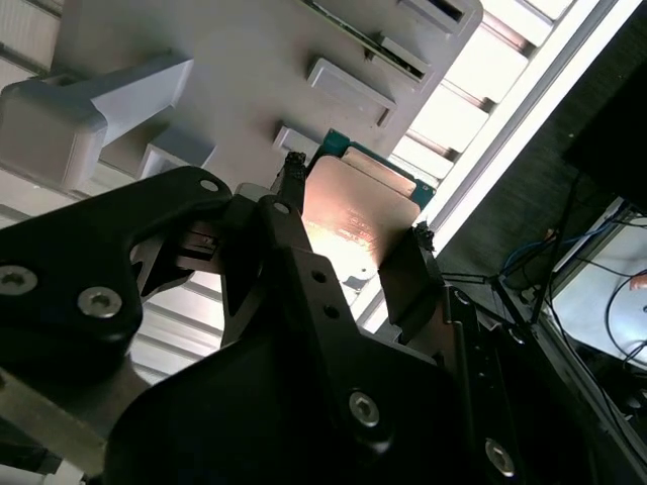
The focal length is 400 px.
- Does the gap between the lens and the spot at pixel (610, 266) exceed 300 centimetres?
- nope
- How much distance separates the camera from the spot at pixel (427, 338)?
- 11.0 centimetres
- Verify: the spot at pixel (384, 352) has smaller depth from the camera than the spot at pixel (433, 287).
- yep
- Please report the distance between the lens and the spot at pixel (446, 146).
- 28.6 centimetres
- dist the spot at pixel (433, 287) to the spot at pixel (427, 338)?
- 2.1 centimetres
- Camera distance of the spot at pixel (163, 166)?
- 28.2 centimetres
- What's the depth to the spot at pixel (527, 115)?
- 27.3 centimetres
